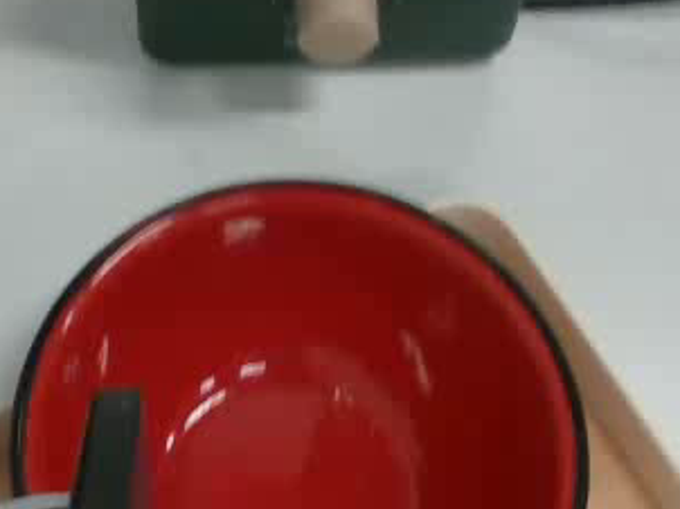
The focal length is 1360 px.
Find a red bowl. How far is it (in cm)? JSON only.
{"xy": [300, 390], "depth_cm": 42.5}
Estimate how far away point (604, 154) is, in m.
0.477
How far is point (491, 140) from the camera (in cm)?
48.0
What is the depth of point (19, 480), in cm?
36.8
